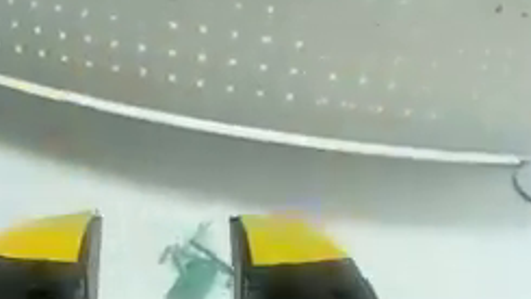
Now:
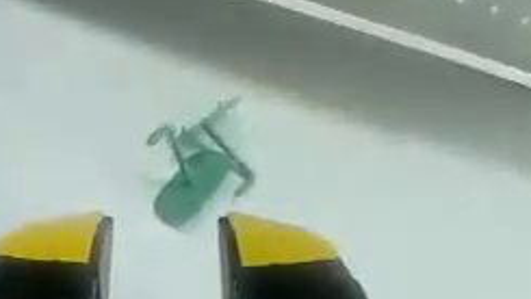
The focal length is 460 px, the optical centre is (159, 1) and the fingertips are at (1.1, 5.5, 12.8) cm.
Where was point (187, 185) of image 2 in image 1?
[187, 285]
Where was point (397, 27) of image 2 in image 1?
[336, 121]
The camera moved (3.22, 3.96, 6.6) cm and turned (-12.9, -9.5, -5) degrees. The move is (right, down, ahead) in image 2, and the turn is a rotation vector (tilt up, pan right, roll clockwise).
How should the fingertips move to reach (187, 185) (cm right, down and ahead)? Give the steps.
Same point in image 1: (187, 285)
Lens distortion: too large to triangulate
Estimated depth ≈ 21.0 cm
Right of the camera ≈ 1.4 cm
Down from the camera ≈ 8.9 cm
Offset = (right, down, depth) − fingertips = (1.4, 8.9, 21.0) − (1.1, 5.5, 12.8) = (0.3, 3.4, 8.2) cm
Between the fingers? no
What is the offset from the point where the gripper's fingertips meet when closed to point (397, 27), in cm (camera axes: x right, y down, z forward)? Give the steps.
Same point in image 1: (336, 121)
Lens distortion: too large to triangulate
Estimated depth ≈ 29.0 cm
Right of the camera ≈ 16.6 cm
Down from the camera ≈ 1.8 cm
Offset = (right, down, depth) − fingertips = (16.6, 1.8, 29.0) − (1.1, 5.5, 12.8) = (15.5, -3.7, 16.2) cm
Between the fingers? no
